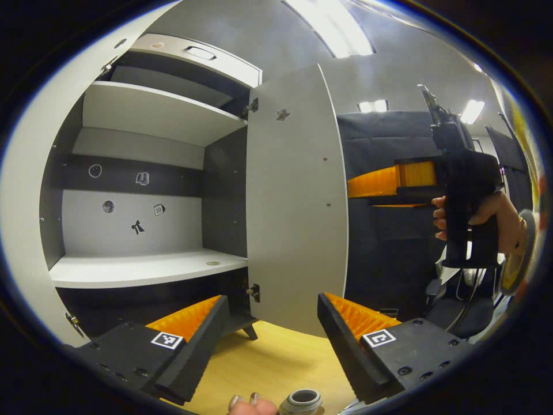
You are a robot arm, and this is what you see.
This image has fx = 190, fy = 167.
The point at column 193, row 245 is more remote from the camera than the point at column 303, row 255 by 10 inches.
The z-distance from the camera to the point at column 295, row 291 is 15 inches.
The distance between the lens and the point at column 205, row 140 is 23 inches.
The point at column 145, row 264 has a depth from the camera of 14 inches.
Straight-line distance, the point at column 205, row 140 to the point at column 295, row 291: 24 inches.
